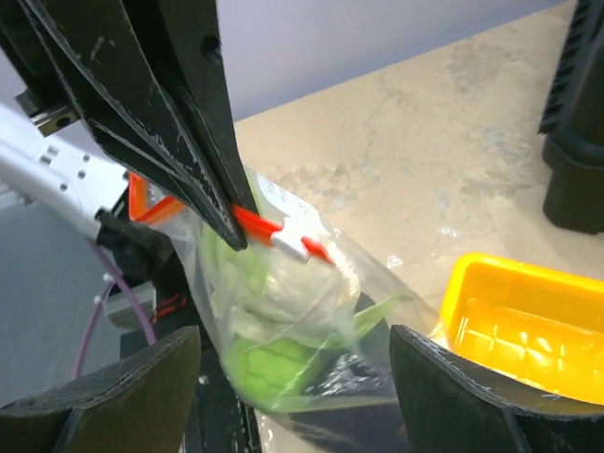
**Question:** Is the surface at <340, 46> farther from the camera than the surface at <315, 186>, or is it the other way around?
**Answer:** As for the surface at <340, 46> and the surface at <315, 186>, the farther away is the surface at <340, 46>.

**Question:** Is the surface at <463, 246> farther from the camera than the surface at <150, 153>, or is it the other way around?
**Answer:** As for the surface at <463, 246> and the surface at <150, 153>, the farther away is the surface at <463, 246>.

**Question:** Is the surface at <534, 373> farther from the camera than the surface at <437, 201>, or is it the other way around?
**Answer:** As for the surface at <534, 373> and the surface at <437, 201>, the farther away is the surface at <437, 201>.

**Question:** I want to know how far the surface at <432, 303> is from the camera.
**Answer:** The surface at <432, 303> appears at a camera distance of 409mm.

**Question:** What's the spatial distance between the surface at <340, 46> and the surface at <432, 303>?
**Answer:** The distance from the surface at <340, 46> to the surface at <432, 303> is 436mm.

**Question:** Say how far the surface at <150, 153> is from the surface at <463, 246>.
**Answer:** The Euclidean distance from the surface at <150, 153> to the surface at <463, 246> measures 364mm.

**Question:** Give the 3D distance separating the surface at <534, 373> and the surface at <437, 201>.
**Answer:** The Euclidean distance from the surface at <534, 373> to the surface at <437, 201> measures 207mm.

